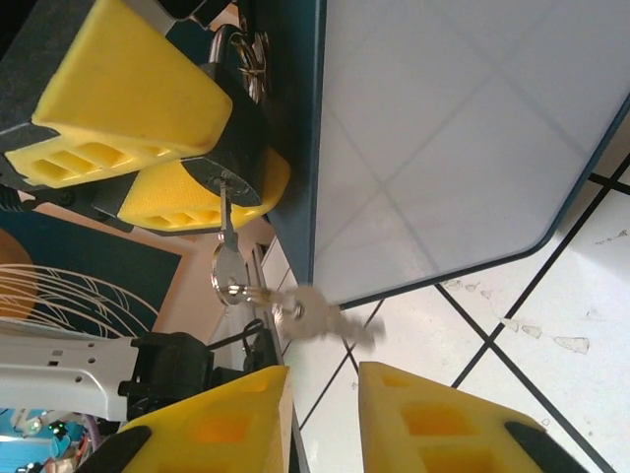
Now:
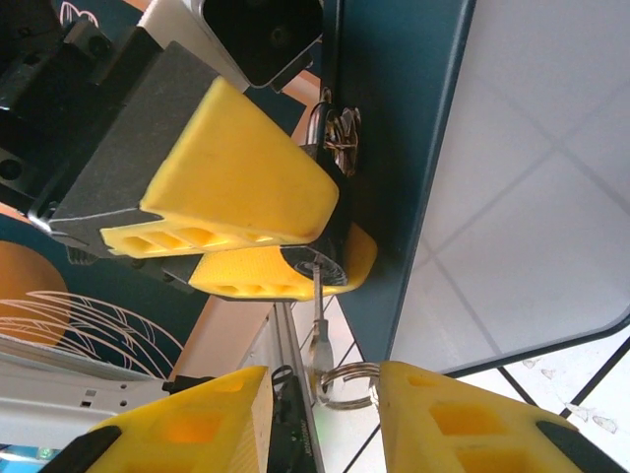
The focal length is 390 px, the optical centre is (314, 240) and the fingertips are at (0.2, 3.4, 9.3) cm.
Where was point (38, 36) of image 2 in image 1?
out of view
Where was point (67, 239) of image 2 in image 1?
out of view
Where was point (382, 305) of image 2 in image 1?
[301, 225]
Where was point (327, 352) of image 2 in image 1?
[236, 260]
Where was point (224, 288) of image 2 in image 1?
[153, 220]
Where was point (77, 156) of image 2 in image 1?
out of view
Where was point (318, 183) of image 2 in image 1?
[209, 94]
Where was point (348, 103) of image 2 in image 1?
[259, 28]
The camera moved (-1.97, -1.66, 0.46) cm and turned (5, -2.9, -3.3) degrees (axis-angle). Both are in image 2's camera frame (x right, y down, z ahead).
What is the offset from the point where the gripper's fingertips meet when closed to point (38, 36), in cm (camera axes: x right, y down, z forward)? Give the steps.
Same point in image 1: out of view, so can't triangulate
Depth by eye ≈ 15.6 cm
Right of the camera ≈ -11.2 cm
Down from the camera ≈ -8.2 cm
Offset = (right, down, depth) − fingertips = (-11.2, -8.2, 15.6) − (0.2, 3.4, 9.3) = (-11.4, -11.6, 6.3) cm
Between the fingers? no
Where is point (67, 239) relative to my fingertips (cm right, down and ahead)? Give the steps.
Same point in image 1: out of view, so can't triangulate
Depth by eye ≈ 10.7 cm
Right of the camera = (x − centre x) × depth ÷ focal length = (67 − 314) × 10.7 ÷ 390 = -6.8 cm
Down from the camera = (y − centre y) × depth ÷ focal length = (239 − 240) × 10.7 ÷ 390 = 0.0 cm
Offset = (right, down, depth) − fingertips = (-6.8, 0.0, 10.7) − (0.2, 3.4, 9.3) = (-7.0, -3.4, 1.4) cm
Between the fingers? no
